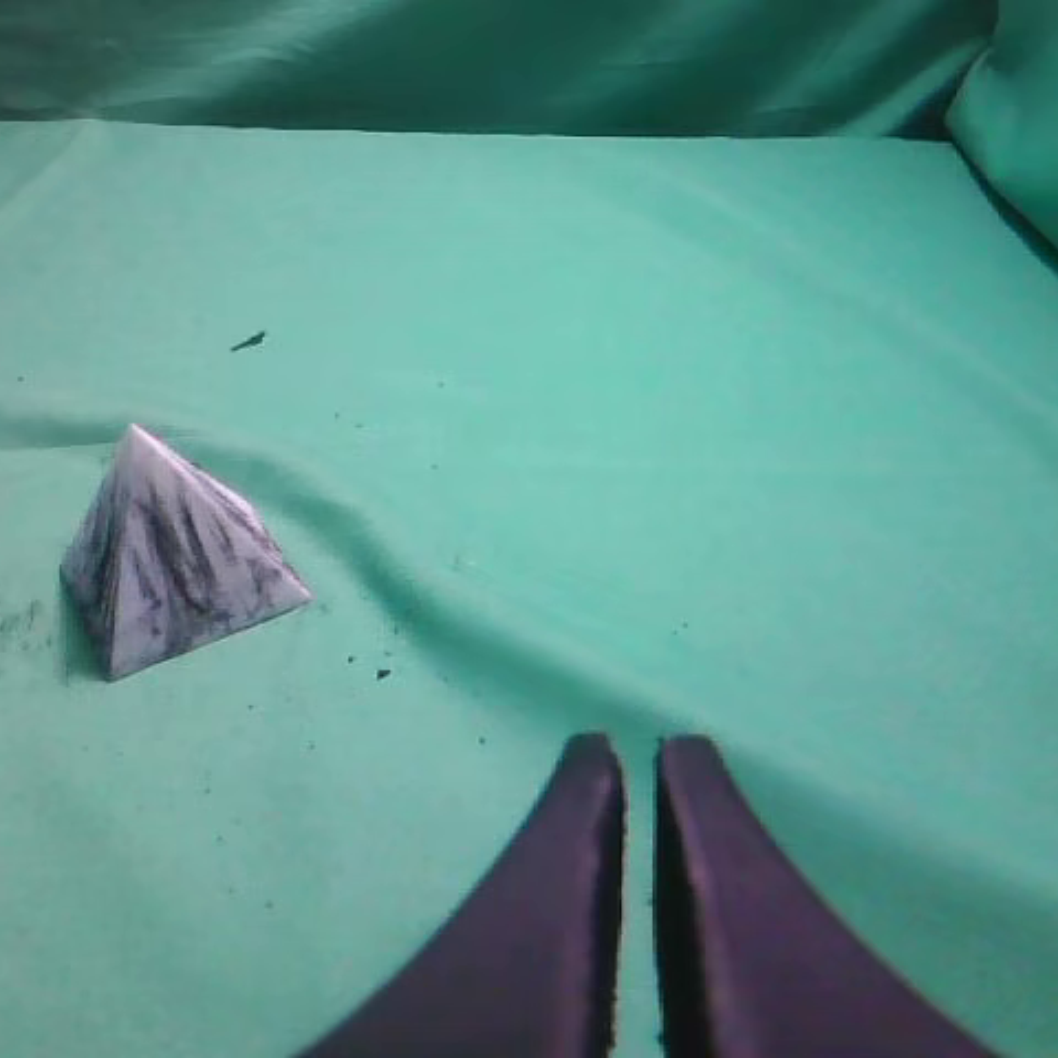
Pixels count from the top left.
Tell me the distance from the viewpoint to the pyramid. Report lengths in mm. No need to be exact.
about 318 millimeters

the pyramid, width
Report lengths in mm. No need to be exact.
about 63 millimeters

